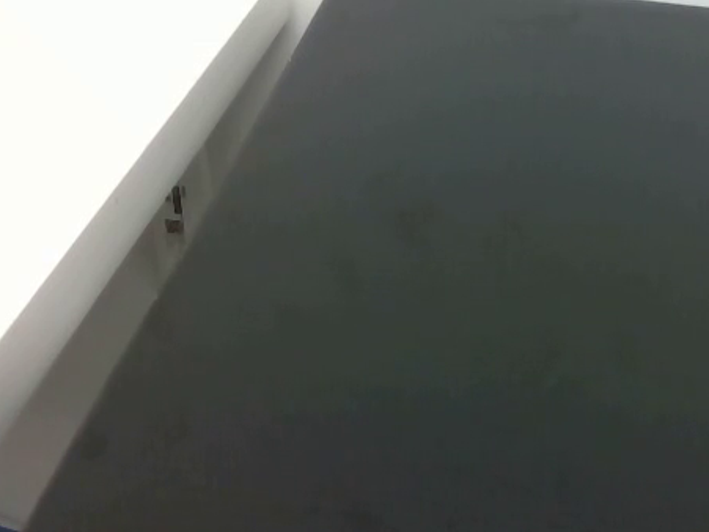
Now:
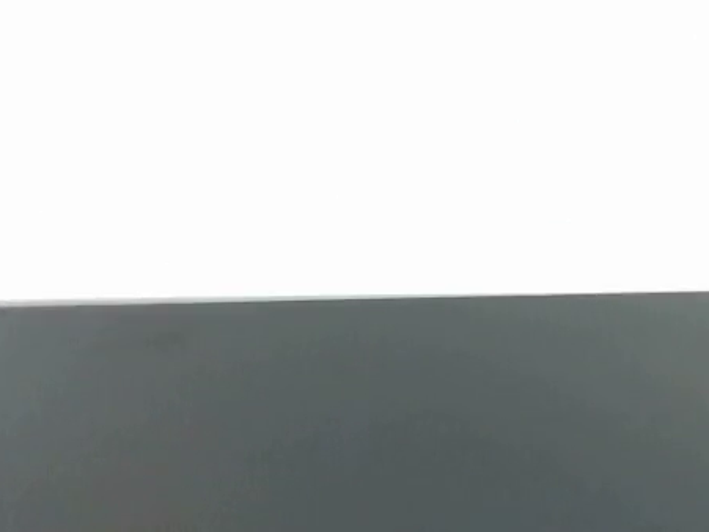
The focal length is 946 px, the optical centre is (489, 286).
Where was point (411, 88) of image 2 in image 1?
out of view
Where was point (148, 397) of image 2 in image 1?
[543, 65]
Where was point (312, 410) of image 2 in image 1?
[693, 98]
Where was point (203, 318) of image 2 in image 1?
[591, 10]
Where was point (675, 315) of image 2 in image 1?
out of view
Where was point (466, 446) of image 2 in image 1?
out of view
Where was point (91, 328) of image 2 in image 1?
[492, 4]
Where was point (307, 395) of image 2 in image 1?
[689, 86]
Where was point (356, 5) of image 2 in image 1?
out of view
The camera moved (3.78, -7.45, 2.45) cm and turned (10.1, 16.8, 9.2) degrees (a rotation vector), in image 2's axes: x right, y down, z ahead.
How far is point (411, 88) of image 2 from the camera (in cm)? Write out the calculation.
Match in image 1: out of view, so can't triangulate
Depth ≈ 54.7 cm
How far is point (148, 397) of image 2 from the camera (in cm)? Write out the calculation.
Match in image 1: (543, 65)
Lens distortion: small
Without the rotation = (543, 65) rotated by (-10.1, -16.8, -9.2) degrees = (241, 249)
Parallax in y = 249 − 397 = -148 px
Pixels from centre = 249 − 286 = -37 px
Depth = (focal length × move down − pixels from centre × move ahead) / parallax = (946 × (-7.45) − (-37) × 2.45) / (-148) = (-7047.7 − (-90.65)) / (-148) = -6957.05 / (-148) = 47.0 cm
